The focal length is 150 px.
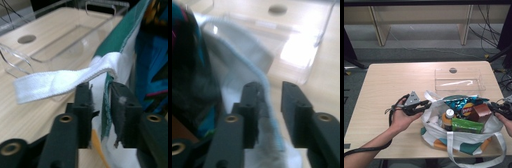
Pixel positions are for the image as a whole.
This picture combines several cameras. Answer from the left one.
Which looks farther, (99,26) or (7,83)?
(7,83)

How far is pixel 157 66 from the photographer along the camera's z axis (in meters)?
0.171

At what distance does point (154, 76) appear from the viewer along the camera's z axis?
174 mm

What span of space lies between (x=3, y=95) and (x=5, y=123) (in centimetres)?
6.1

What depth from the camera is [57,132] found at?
0.202 ft

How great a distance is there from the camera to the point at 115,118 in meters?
0.088

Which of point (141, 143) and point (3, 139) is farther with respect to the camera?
point (3, 139)

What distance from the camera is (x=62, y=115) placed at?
7.3 centimetres

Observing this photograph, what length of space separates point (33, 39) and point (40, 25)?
9.1cm

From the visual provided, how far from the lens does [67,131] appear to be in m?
0.062

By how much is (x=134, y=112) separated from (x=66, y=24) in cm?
44.5

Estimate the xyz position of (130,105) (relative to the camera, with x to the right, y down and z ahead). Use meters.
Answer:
(0.023, 0.011, 0.075)

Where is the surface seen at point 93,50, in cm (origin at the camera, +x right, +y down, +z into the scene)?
(2.0, -6.8, 31.1)

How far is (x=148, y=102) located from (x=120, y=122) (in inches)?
4.73

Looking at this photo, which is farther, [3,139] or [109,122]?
[3,139]

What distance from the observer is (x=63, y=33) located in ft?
1.396

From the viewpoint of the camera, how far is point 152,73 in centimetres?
17.6

